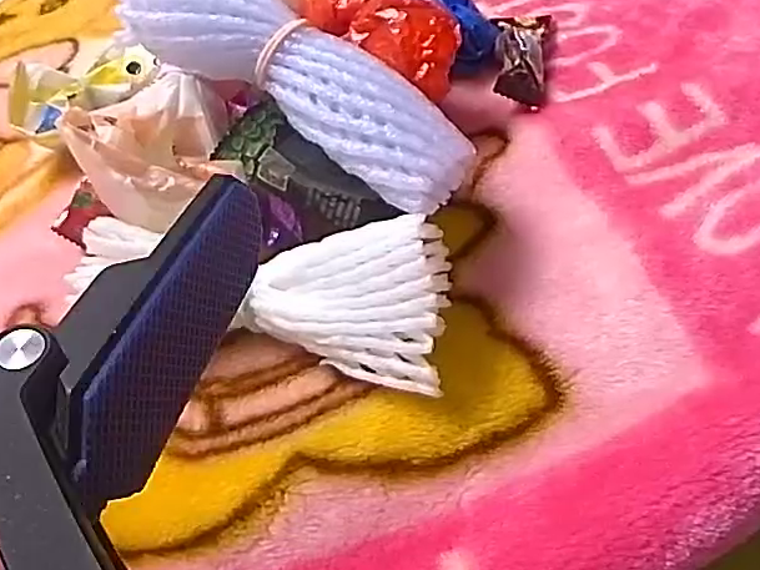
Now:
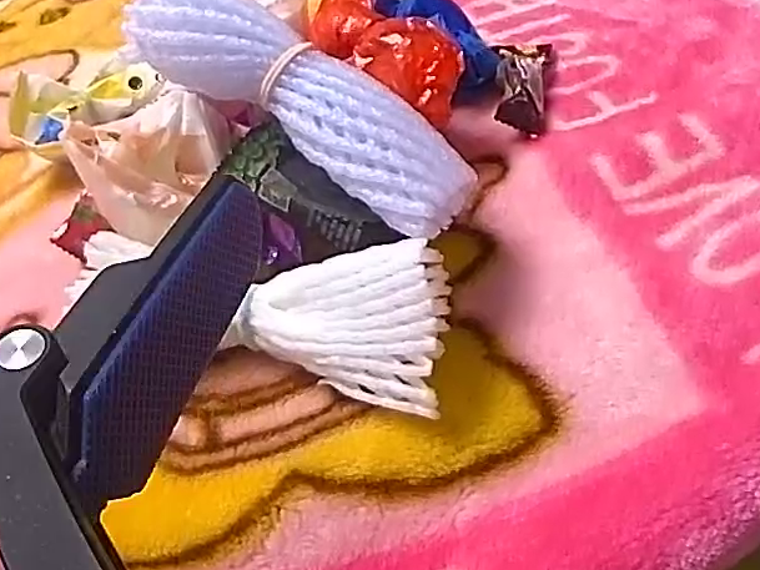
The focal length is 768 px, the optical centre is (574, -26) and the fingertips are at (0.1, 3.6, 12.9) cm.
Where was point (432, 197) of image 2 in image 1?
[430, 172]
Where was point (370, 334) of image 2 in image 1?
[371, 312]
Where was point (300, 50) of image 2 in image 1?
[294, 27]
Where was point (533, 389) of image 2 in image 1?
[537, 365]
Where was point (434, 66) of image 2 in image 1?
[431, 40]
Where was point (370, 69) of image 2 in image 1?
[366, 44]
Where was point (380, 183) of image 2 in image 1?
[377, 159]
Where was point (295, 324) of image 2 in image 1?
[296, 305]
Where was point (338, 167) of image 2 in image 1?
[335, 144]
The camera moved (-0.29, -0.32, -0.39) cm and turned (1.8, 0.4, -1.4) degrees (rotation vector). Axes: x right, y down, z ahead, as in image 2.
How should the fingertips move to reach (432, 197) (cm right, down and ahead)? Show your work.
In image 1: (430, 172)
Lens distortion: too large to triangulate
Depth by eye: about 23.8 cm
Right of the camera: about -4.6 cm
Down from the camera: about 7.2 cm
From the fingertips = (right, down, depth) - fingertips = (-4.6, 7.2, 23.8) - (0.1, 3.6, 12.9) = (-4.7, 3.6, 10.9) cm
Between the fingers? no
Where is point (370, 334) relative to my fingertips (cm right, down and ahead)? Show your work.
In image 1: (371, 312)
Lens distortion: too large to triangulate
Depth by eye: about 21.3 cm
Right of the camera: about -6.3 cm
Down from the camera: about 11.2 cm
From the fingertips = (right, down, depth) - fingertips = (-6.3, 11.2, 21.3) - (0.1, 3.6, 12.9) = (-6.4, 7.6, 8.4) cm
Between the fingers? no
